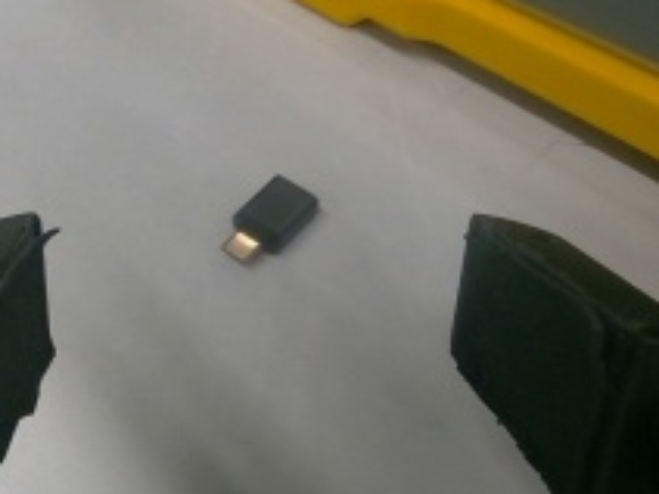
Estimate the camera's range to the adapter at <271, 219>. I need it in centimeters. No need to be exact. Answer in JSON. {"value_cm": 17}
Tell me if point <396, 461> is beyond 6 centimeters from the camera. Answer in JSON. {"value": true}
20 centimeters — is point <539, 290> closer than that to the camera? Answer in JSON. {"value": true}
